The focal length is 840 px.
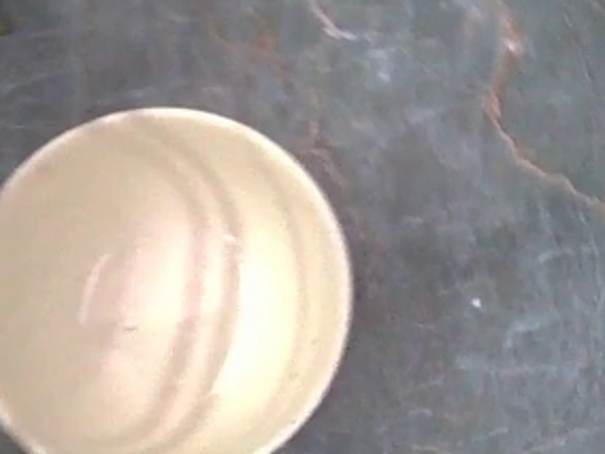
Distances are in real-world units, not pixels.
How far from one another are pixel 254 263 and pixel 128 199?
0.049m

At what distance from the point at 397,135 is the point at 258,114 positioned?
0.169 feet

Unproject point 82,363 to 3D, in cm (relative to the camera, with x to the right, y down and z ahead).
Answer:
(-7.4, 4.6, 27.2)

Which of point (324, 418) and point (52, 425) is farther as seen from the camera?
point (324, 418)

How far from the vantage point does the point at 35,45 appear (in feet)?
1.085

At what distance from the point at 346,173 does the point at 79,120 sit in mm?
105

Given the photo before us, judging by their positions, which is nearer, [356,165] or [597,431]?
[597,431]

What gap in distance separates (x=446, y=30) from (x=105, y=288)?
15.9 centimetres

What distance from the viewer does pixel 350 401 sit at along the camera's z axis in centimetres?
29.1

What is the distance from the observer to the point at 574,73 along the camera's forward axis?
32.2 cm

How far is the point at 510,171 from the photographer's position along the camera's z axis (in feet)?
1.026

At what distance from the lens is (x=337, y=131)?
0.318m

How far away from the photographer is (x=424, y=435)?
28.8 cm

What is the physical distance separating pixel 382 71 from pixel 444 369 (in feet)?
0.367

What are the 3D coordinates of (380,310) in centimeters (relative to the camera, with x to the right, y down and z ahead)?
(2.6, 2.9, 30.0)

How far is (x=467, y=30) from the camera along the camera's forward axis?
1.076 feet

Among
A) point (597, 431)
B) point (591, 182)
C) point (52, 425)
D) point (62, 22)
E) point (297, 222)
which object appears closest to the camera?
point (52, 425)

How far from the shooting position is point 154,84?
1.066 ft

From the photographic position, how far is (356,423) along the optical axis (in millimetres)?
289

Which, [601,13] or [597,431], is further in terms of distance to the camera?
[601,13]

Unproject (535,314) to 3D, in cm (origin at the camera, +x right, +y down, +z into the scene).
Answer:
(7.7, 3.0, 29.9)

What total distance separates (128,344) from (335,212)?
8.8cm

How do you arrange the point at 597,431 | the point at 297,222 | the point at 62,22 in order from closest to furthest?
the point at 297,222 → the point at 597,431 → the point at 62,22
